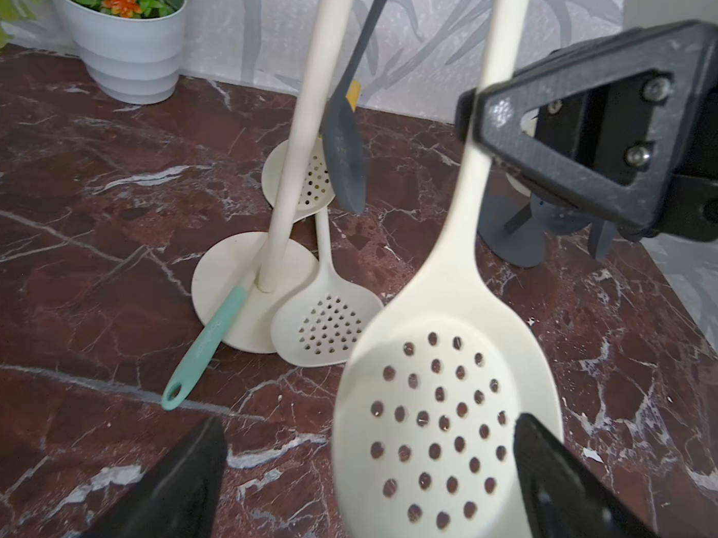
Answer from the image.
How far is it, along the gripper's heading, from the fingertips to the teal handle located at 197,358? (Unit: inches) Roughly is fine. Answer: Roughly 6 inches ahead of the tips.
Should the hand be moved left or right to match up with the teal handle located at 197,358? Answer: For the teal handle located at 197,358, it's left.
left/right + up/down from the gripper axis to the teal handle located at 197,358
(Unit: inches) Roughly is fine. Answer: Move 6 inches to the left and 5 inches down.
